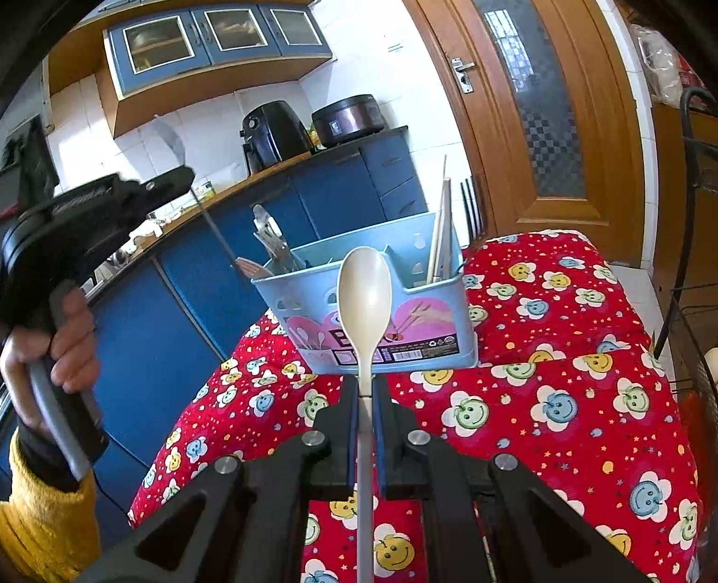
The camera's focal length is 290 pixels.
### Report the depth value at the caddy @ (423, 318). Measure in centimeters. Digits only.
22.8

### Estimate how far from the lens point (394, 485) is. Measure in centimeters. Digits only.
6.3

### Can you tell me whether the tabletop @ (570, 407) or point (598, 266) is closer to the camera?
tabletop @ (570, 407)

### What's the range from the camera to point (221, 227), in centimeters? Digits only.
65.7

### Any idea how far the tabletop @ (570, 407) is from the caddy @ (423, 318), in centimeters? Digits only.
14.4

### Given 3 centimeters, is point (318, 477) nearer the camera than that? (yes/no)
No.

